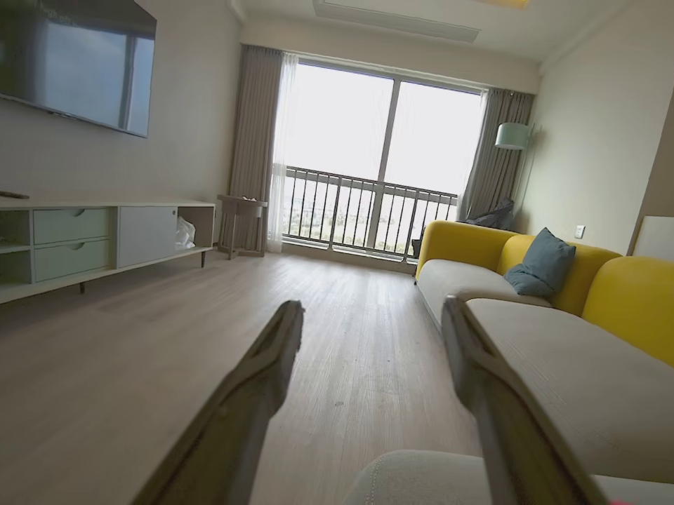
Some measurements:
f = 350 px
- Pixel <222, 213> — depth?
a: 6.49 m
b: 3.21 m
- b: 3.21 m
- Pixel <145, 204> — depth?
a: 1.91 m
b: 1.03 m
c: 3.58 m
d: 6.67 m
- a: 1.91 m
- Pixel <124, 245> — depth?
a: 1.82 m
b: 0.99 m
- a: 1.82 m
